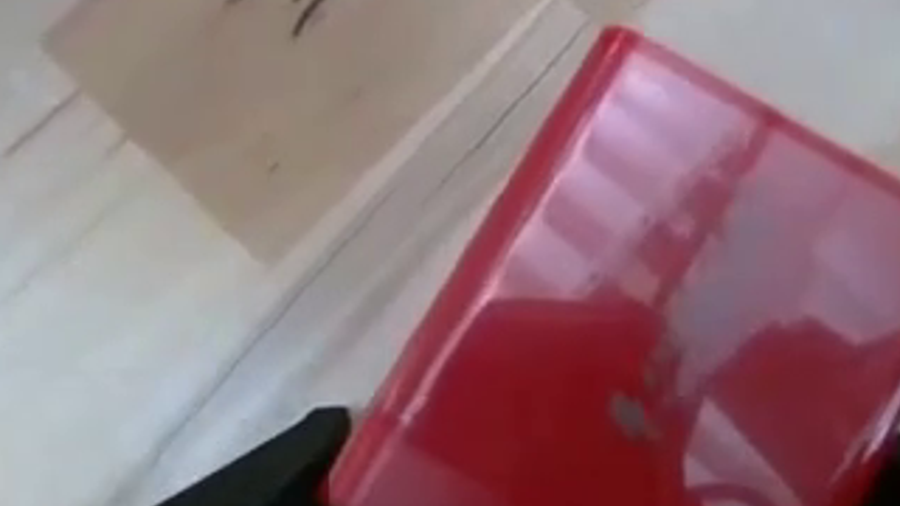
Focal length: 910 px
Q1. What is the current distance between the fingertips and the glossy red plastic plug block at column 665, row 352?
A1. The gap from the gripper tips to the glossy red plastic plug block at column 665, row 352 is around 2.7 cm.

